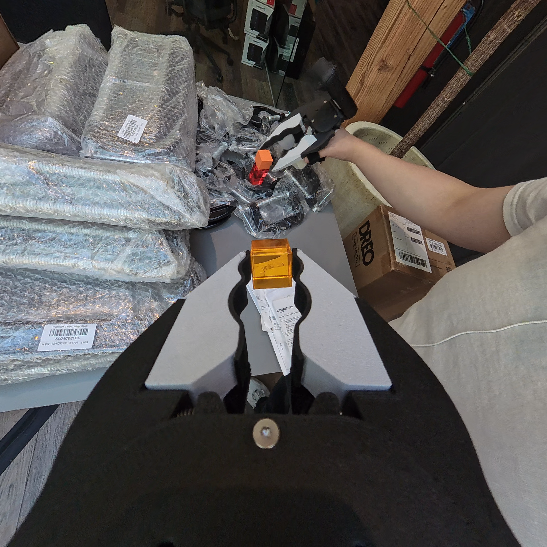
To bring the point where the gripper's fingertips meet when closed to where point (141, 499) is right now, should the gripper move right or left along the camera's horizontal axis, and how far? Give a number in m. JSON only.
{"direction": "left", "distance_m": 0.023}

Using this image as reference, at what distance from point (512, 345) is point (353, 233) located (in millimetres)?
515

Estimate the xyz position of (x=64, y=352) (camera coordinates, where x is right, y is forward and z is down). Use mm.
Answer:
(-243, 266, 91)

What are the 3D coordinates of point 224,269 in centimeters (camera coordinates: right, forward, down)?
(-2.4, 11.4, -0.2)

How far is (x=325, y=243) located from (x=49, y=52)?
2.088ft

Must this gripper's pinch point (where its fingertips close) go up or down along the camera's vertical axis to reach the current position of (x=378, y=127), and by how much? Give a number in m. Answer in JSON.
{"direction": "up", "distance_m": 0.660}

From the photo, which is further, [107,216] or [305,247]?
[305,247]

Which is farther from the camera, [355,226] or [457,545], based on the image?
[355,226]

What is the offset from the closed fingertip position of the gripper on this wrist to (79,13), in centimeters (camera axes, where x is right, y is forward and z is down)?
(-53.8, 48.4, -70.6)

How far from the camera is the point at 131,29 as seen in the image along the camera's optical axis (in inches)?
85.76

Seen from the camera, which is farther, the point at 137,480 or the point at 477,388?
the point at 477,388

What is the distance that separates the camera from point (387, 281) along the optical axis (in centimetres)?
55.3

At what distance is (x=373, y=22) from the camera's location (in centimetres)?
460.1

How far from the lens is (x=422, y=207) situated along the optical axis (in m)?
0.466

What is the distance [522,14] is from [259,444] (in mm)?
1125

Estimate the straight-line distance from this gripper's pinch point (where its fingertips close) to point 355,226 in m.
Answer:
0.871

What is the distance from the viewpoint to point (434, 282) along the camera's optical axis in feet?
1.744

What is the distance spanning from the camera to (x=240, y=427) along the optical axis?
5.1 centimetres

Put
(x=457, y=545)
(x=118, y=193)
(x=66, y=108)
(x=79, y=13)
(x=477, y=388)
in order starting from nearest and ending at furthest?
(x=457, y=545), (x=477, y=388), (x=118, y=193), (x=66, y=108), (x=79, y=13)

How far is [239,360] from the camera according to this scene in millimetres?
72

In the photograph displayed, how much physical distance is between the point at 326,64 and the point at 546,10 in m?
2.094

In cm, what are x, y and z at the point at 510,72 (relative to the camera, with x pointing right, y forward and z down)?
(148.3, 143.9, -125.8)

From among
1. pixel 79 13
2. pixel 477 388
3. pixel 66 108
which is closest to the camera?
pixel 477 388

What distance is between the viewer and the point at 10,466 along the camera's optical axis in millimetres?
846

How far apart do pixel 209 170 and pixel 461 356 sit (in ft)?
1.593

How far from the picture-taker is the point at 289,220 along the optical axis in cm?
52.0

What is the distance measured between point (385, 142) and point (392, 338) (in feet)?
4.397
